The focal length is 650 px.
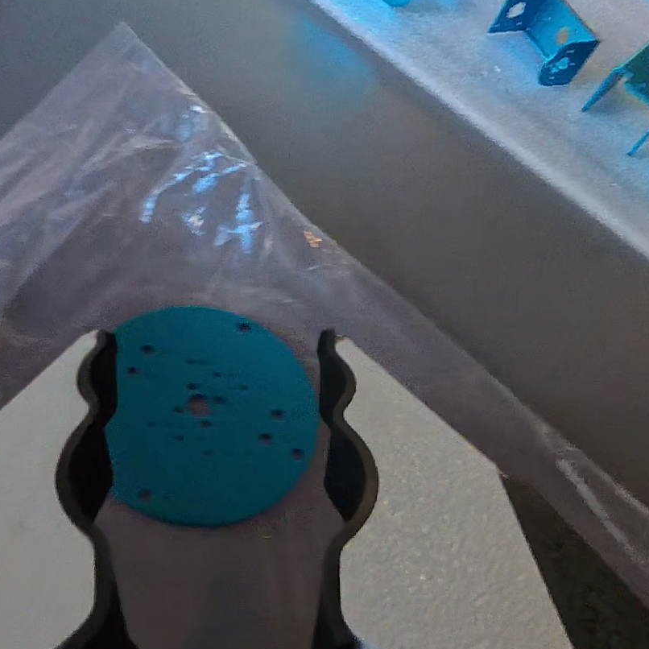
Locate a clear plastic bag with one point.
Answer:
(39,206)

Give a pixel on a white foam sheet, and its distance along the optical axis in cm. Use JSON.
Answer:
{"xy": [415, 55], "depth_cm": 35.0}

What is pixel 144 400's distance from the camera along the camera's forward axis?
20.1 cm

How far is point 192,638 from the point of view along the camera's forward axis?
16.6cm

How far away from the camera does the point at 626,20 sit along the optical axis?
426 millimetres

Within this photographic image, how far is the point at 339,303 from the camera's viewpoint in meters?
0.248
